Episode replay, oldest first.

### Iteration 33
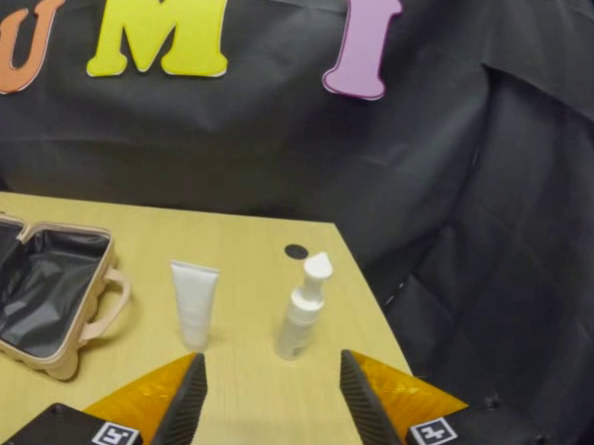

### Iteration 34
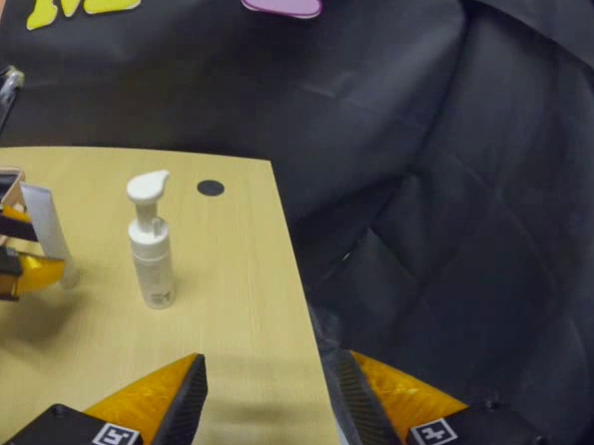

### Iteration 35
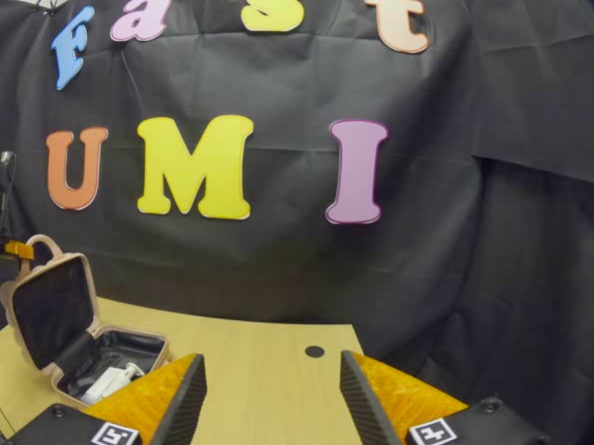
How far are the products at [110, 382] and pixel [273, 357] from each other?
Best guess: 42cm.
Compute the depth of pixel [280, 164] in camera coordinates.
82cm.
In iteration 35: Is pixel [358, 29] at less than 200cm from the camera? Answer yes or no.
yes
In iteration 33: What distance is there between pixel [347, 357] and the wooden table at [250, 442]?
Somewhere around 31cm.
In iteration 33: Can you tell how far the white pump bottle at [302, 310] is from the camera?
Around 39cm.
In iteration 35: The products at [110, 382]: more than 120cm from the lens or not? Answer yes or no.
no
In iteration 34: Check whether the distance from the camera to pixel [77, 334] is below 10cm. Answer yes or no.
no
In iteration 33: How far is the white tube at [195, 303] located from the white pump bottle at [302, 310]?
Around 14cm, point to point.
